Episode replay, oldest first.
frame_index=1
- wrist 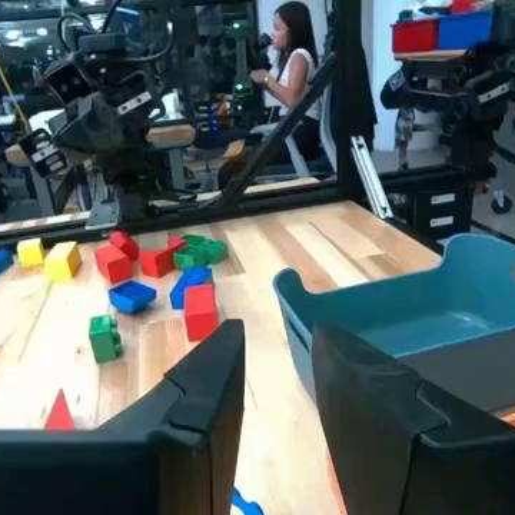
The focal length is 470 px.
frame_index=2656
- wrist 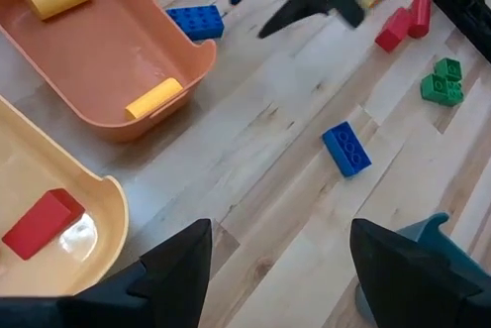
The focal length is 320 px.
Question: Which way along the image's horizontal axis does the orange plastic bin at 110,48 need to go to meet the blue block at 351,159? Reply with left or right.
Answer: right

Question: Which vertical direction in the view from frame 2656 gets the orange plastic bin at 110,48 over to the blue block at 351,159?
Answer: down

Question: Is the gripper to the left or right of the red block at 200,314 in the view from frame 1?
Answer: right

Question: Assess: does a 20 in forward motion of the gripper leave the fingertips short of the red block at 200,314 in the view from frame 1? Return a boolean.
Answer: False

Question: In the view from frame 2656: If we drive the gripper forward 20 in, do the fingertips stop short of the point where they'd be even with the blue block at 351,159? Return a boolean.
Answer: False

